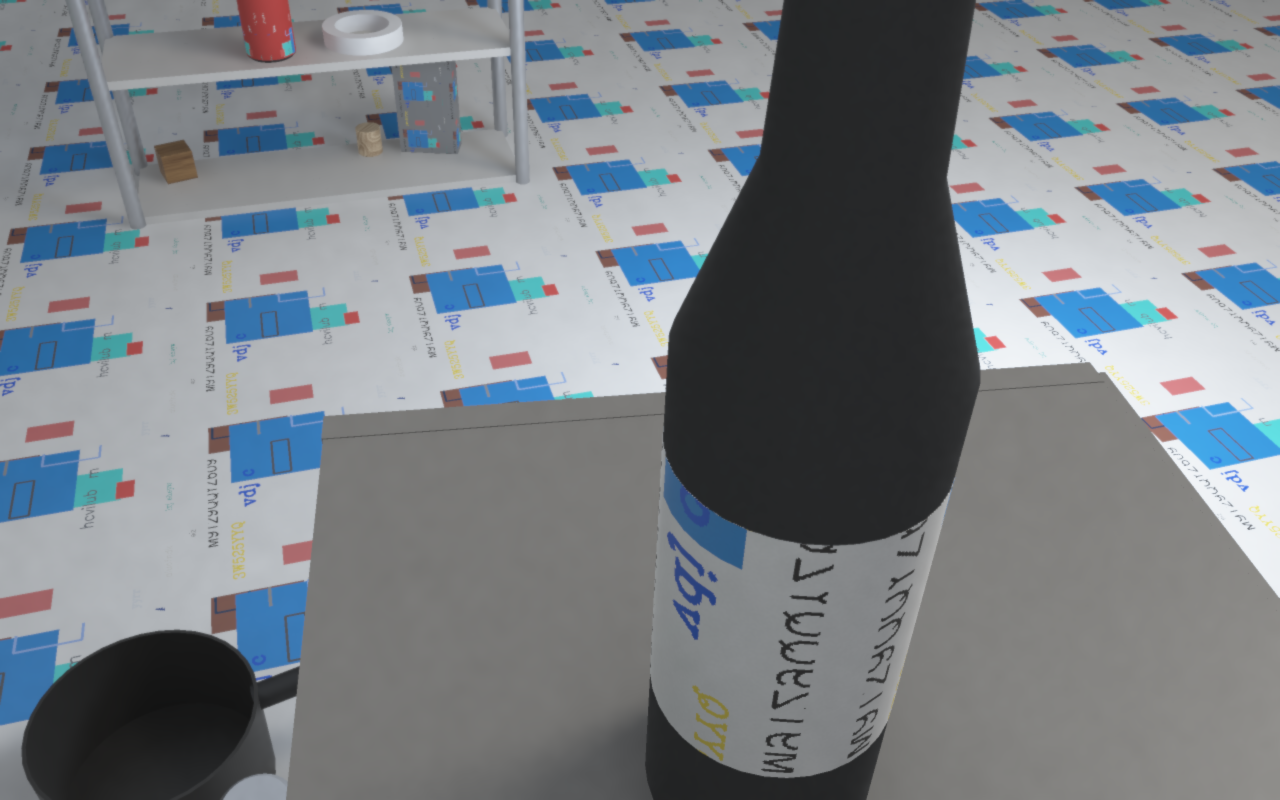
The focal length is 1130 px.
The image puts the pot at (153,722) at a depth of 96.9 cm.
Relative to the camera, pixel (608,382) sits at a depth of 136.4 cm.
Along the camera's viewing axis, pixel (385,730) is 31.0 cm out.
Pixel (293,682) is at a depth of 89.2 cm.
The actual distance between the pot at (153,722) and pixel (293,682) is close to 17.1 cm.
The estimated depth of pixel (96,750) from the camera is 94.6 cm.
From the camera's viewpoint, the closer of pixel (752,117) and pixel (24,441) is pixel (24,441).
